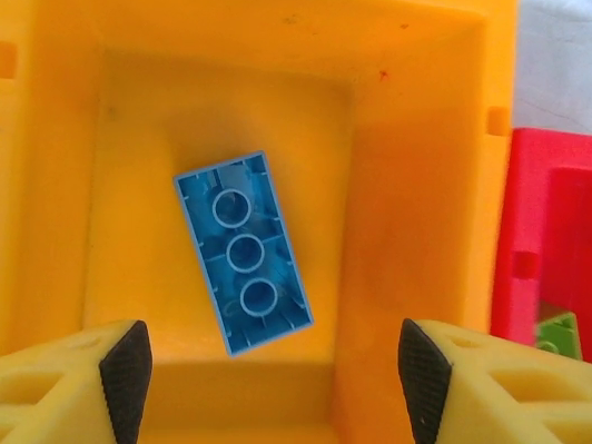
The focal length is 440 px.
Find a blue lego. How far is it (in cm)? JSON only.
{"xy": [229, 205], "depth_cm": 14.8}
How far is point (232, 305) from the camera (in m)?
0.15
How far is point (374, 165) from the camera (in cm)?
15.9
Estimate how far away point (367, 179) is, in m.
0.16
